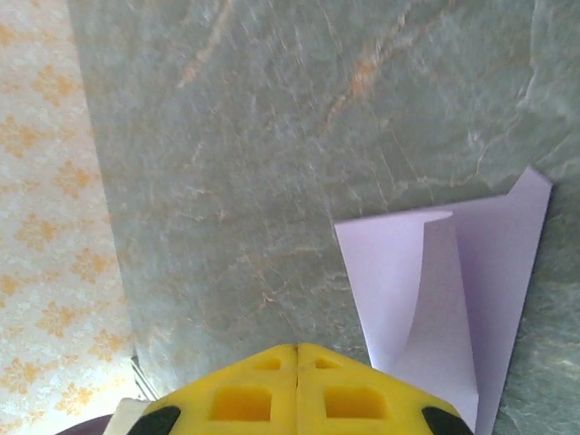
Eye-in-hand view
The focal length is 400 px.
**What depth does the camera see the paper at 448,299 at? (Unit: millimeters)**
115 millimetres

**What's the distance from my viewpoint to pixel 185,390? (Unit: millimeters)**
70 millimetres

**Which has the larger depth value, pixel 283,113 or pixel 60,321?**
pixel 60,321

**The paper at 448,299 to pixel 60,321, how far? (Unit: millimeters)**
674 millimetres

